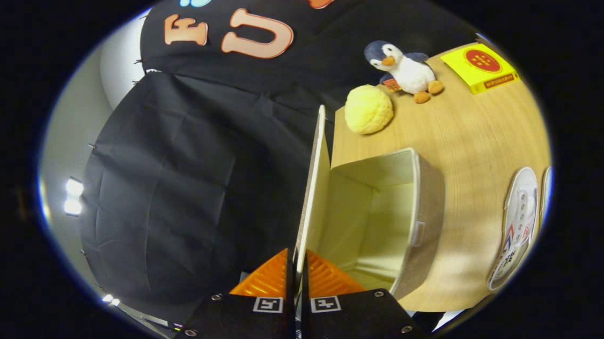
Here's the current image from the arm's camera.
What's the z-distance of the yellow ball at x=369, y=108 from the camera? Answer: 17.1 inches.
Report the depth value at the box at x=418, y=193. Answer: Roughly 7.5 inches.
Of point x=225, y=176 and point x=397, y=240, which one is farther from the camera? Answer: Point x=225, y=176 is deeper.
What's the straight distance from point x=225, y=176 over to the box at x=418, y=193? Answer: 33.7 inches
